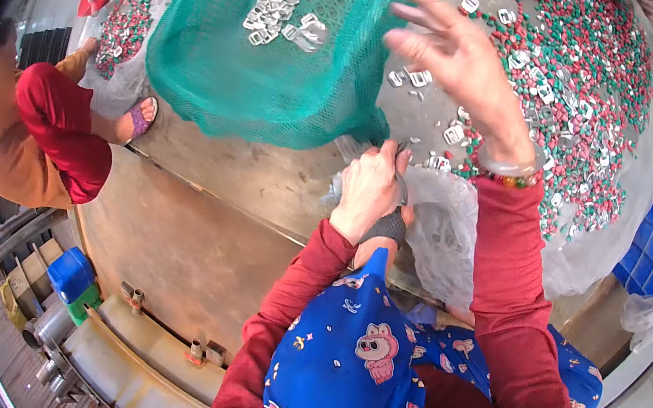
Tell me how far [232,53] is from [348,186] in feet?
1.161

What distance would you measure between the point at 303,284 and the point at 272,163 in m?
0.286

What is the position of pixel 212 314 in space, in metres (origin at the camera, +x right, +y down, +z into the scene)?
(-0.538, 0.509, 1.003)

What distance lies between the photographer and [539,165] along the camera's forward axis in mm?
150

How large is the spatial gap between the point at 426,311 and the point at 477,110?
554mm

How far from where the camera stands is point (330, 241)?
29.1 centimetres

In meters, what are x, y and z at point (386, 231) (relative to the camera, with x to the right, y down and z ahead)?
(0.109, 0.050, 0.449)

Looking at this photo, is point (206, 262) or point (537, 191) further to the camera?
point (206, 262)

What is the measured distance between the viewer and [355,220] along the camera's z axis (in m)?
0.296

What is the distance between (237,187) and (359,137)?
0.307 metres

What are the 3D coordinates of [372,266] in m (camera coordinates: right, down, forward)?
(0.054, 0.073, 0.283)

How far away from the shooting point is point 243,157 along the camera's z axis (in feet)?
1.690

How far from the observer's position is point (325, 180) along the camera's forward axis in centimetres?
50.7

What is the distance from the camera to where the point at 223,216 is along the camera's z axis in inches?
30.37

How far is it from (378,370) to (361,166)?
237 mm

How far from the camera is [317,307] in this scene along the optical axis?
8.91 inches

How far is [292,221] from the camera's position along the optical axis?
1.811ft

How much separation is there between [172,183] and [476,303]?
2.977ft

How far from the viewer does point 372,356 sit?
156 mm
